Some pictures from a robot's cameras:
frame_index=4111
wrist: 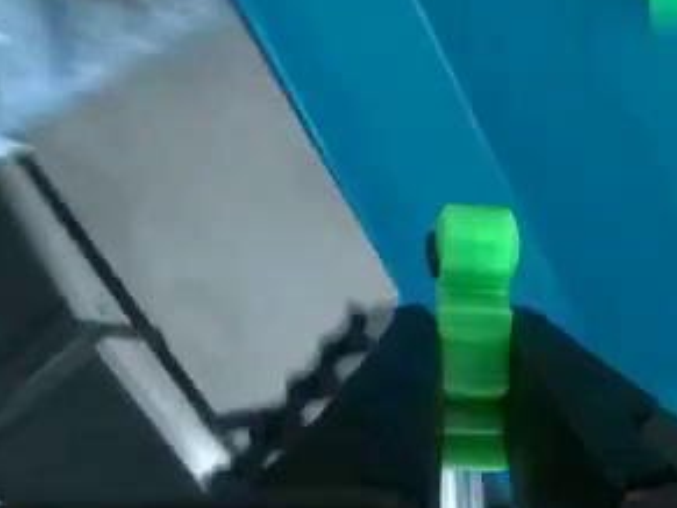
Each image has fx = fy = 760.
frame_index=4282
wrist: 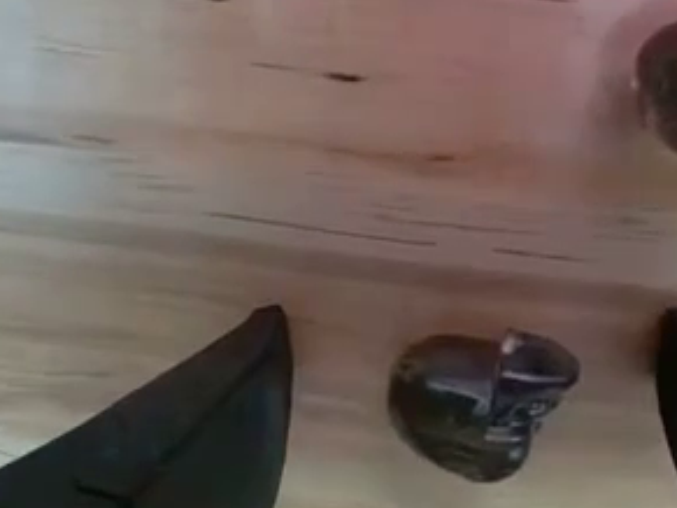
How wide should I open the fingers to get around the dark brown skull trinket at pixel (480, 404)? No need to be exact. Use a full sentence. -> For the dark brown skull trinket at pixel (480, 404), the width is 0.02 meters.
